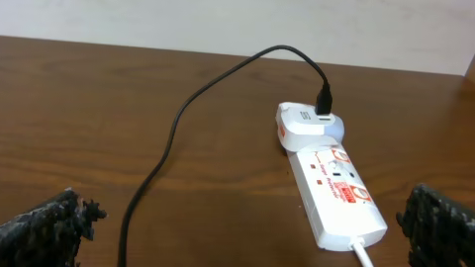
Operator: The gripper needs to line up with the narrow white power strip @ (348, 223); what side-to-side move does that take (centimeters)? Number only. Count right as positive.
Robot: +9.6
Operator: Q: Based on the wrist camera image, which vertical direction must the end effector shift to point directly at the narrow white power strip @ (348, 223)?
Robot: down
